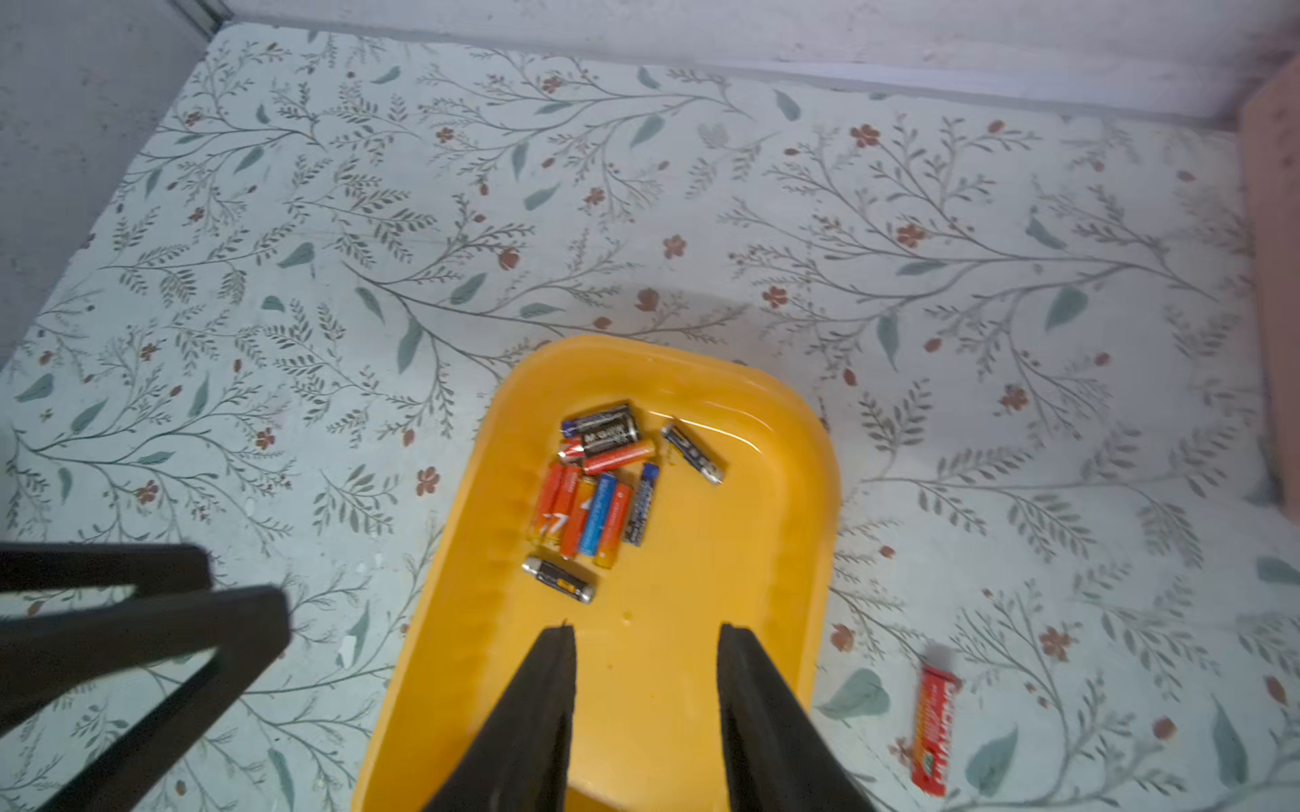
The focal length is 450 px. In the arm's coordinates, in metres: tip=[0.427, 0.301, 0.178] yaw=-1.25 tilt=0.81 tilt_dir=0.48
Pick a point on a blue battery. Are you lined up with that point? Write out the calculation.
Blue battery: pixel (602, 500)
Going straight down, the gripper lands at: (695, 602)
Error right in the picture: about -0.050 m
Error up in the picture: about 0.050 m
Picture right, in the arm's axes = (cos(yaw), sin(yaw)) = (cos(-1.25), sin(-1.25)) = (0.315, -0.949)
Picture up, in the arm's axes = (-sin(yaw), cos(yaw)) = (0.949, 0.315)
Move = error right * picture right + error up * picture up = -0.050 * (0.315, -0.949) + 0.050 * (0.949, 0.315) = (0.032, 0.063) m
Goal = tip + move = (0.427, 0.301) + (0.032, 0.063) = (0.459, 0.364) m
Distance to move = sqrt(0.032^2 + 0.063^2) = 0.071 m
Lined up (within 0.02 m)? 0.071 >= 0.02, so no
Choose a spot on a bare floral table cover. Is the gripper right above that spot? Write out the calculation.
Bare floral table cover: pixel (381, 212)
Going straight down, the gripper lands at: (695, 602)
Error right in the picture: about -0.236 m
Error up in the picture: about 0.260 m
Picture right, in the arm's axes = (cos(yaw), sin(yaw)) = (cos(-1.25), sin(-1.25)) = (0.315, -0.949)
Picture up, in the arm's axes = (-sin(yaw), cos(yaw)) = (0.949, 0.315)
Move = error right * picture right + error up * picture up = -0.236 * (0.315, -0.949) + 0.260 * (0.949, 0.315) = (0.172, 0.306) m
Goal = tip + move = (0.427, 0.301) + (0.172, 0.306) = (0.599, 0.607) m
Distance to move = sqrt(0.172^2 + 0.306^2) = 0.351 m
Lined up (within 0.02 m)? 0.351 >= 0.02, so no
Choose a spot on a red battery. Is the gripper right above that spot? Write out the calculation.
Red battery: pixel (932, 746)
Going straight down, the gripper lands at: (695, 602)
Error right in the picture: about 0.106 m
Error up in the picture: about -0.054 m
Picture right, in the arm's axes = (cos(yaw), sin(yaw)) = (cos(-1.25), sin(-1.25)) = (0.315, -0.949)
Picture up, in the arm's axes = (-sin(yaw), cos(yaw)) = (0.949, 0.315)
Move = error right * picture right + error up * picture up = 0.106 * (0.315, -0.949) + (-0.054) * (0.949, 0.315) = (-0.018, -0.118) m
Goal = tip + move = (0.427, 0.301) + (-0.018, -0.118) = (0.409, 0.183) m
Distance to move = sqrt((-0.018)^2 + (-0.118)^2) = 0.119 m
Lined up (within 0.02 m)? 0.119 >= 0.02, so no
